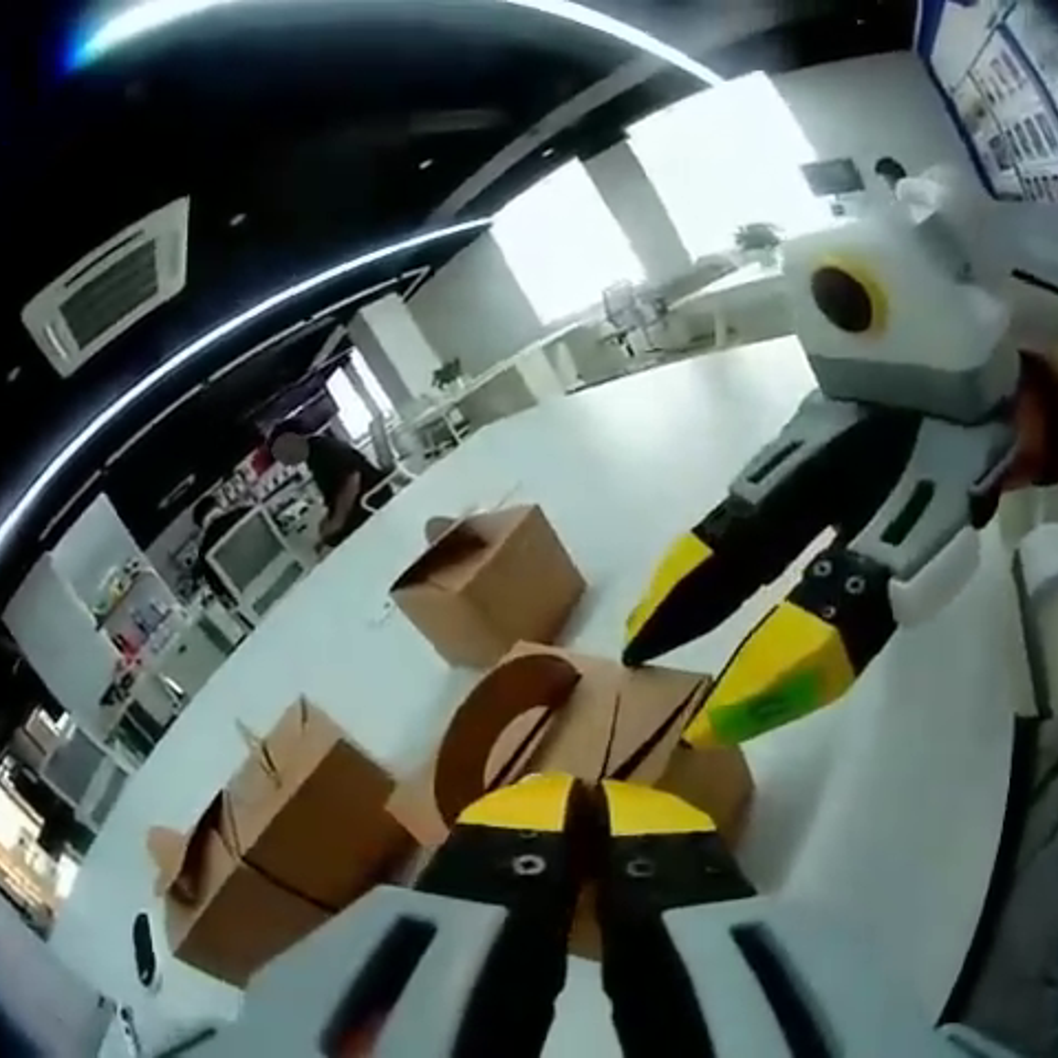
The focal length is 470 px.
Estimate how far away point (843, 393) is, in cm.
14.4
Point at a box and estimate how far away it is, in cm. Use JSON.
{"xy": [492, 583], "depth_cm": 29.5}
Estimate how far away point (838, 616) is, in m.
0.104
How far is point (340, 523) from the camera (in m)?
2.207
